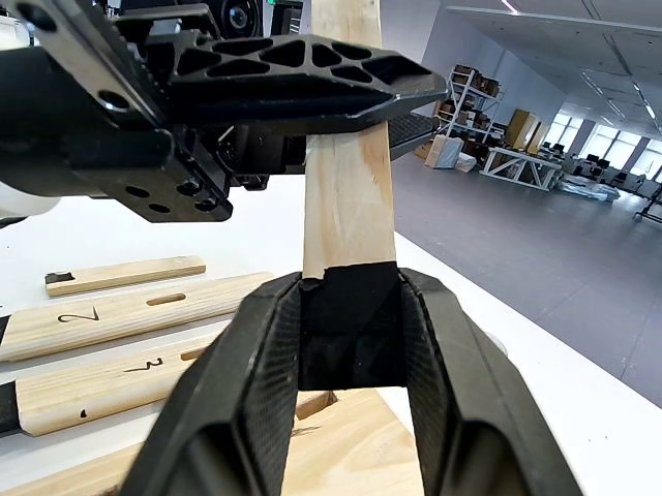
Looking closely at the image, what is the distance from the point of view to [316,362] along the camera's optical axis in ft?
0.296

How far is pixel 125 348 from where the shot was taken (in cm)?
25.5

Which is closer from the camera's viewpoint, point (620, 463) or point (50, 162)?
point (50, 162)

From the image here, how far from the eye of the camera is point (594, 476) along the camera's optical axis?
0.865 ft

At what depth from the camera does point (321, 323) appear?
0.304ft

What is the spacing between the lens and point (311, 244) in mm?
100

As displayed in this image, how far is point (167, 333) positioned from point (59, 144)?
0.230m

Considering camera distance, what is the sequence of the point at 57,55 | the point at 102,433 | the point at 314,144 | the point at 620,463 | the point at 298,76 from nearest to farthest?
the point at 57,55 < the point at 298,76 < the point at 314,144 < the point at 102,433 < the point at 620,463

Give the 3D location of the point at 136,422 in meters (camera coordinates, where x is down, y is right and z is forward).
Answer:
(0.108, -0.141, 0.212)

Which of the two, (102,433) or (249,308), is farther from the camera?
(102,433)

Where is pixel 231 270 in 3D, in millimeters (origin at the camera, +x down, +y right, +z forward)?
(10, -143, 392)

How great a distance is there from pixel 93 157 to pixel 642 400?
544 mm

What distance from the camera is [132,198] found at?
9.8 centimetres

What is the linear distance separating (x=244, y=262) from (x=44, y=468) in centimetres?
26.7

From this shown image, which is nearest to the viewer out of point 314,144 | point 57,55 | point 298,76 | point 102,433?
point 57,55

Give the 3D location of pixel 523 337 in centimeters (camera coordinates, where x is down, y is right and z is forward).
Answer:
(10.1, 23.8, 42.1)

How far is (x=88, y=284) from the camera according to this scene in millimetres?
297

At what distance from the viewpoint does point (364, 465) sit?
0.201 meters

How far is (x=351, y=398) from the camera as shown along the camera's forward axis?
9.53 inches

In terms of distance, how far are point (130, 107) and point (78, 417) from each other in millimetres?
215

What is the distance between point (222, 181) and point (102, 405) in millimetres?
194

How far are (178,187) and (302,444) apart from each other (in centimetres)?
17.9

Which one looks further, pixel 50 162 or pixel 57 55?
pixel 50 162
